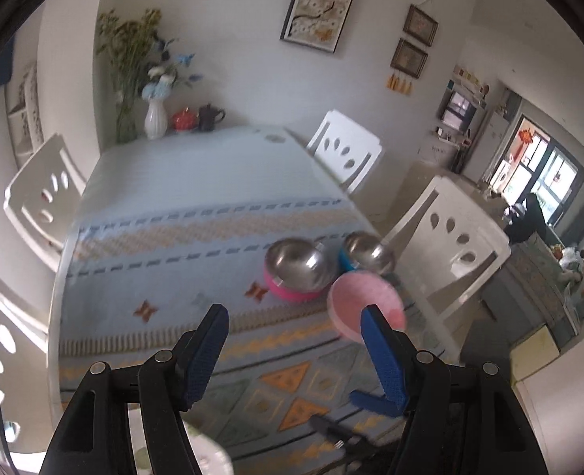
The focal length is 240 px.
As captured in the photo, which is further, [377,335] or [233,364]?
[233,364]

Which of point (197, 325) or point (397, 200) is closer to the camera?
point (197, 325)

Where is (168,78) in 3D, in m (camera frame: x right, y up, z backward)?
(-0.427, 0.557, -0.627)

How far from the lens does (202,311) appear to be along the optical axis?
0.36 meters

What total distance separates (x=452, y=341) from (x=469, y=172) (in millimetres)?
5199

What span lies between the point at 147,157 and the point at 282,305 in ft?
2.12

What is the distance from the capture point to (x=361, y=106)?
113.6 centimetres

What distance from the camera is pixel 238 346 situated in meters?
0.34

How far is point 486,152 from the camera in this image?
3581mm

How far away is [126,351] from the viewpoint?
10.82 inches

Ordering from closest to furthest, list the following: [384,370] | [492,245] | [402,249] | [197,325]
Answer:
[384,370]
[197,325]
[492,245]
[402,249]

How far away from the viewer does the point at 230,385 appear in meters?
0.29

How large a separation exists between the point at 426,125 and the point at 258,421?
182.3cm

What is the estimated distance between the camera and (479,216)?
0.58 metres

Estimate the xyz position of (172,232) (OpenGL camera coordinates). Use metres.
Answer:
(-0.251, 0.012, -0.465)

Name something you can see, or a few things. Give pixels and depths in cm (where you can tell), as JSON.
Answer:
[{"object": "pink bowl", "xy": [354, 298], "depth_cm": 43.2}, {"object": "white vase", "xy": [155, 118], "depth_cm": 70.4}, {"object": "plates", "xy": [212, 464]}]

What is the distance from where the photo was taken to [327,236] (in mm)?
564

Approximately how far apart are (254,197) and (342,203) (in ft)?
0.83
